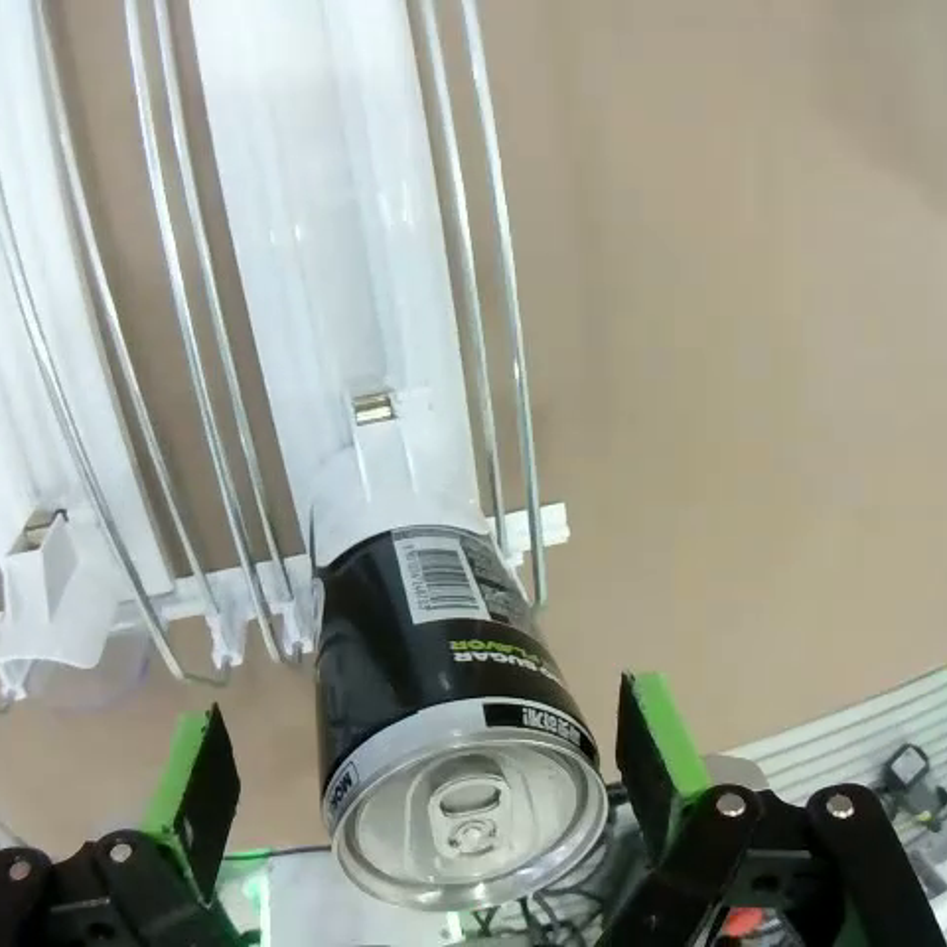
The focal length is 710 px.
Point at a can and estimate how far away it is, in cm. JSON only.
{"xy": [462, 800], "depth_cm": 12.4}
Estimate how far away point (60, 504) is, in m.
0.24
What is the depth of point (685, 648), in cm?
31.2
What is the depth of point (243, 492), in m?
0.25
